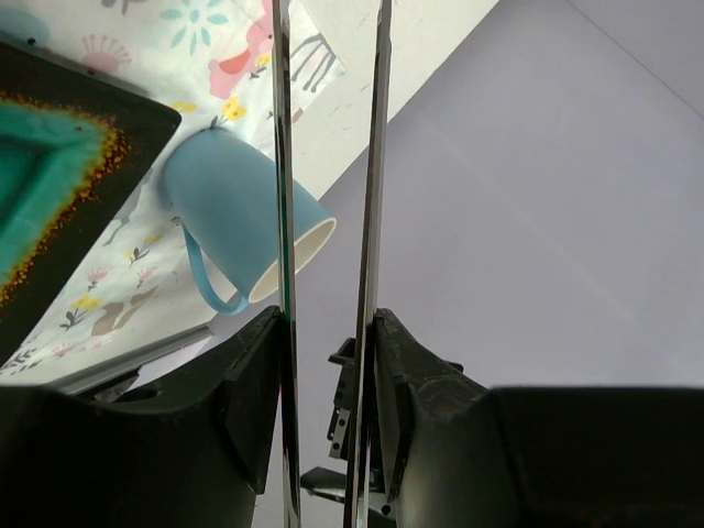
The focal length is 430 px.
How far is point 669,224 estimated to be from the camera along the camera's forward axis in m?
0.597

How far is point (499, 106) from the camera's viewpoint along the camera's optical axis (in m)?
0.633

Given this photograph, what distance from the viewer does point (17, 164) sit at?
0.185 metres

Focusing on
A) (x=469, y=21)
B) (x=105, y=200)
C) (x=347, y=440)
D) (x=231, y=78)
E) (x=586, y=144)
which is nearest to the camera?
(x=105, y=200)

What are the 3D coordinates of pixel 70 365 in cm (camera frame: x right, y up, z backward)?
(-26.7, -9.5, -41.8)

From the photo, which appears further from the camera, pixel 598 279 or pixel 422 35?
pixel 598 279

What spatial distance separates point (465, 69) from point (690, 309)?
0.468 meters

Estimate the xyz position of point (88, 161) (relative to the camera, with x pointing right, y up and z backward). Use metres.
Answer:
(-0.124, 0.052, -0.209)

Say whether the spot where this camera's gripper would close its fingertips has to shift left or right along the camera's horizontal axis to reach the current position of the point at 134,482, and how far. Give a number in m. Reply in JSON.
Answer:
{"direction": "left", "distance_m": 0.020}

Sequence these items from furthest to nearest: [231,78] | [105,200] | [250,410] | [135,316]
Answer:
[135,316], [231,78], [105,200], [250,410]

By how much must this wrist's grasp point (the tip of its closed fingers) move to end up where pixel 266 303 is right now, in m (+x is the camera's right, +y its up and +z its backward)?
(-0.123, -0.041, -0.574)

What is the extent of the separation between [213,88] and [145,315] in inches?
11.56

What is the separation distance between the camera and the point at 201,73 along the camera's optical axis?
239 millimetres

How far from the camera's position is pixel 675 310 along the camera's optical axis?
0.604 meters

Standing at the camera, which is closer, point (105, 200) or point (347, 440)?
point (105, 200)

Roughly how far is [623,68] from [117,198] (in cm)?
66.8

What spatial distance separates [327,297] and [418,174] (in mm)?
244

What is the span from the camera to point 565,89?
24.05 inches

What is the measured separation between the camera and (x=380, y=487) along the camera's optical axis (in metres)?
0.322

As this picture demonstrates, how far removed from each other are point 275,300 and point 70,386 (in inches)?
12.86

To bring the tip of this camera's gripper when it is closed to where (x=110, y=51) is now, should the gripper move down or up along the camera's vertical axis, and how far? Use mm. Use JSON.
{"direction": "up", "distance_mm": 111}

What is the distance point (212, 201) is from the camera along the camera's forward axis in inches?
10.84

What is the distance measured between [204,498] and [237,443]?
0.016m

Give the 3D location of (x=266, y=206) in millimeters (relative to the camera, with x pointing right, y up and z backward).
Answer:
(-48, 39, -271)

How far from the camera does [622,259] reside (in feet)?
2.016

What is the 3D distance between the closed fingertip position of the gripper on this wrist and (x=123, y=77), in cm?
15.2

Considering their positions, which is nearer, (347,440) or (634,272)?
(347,440)
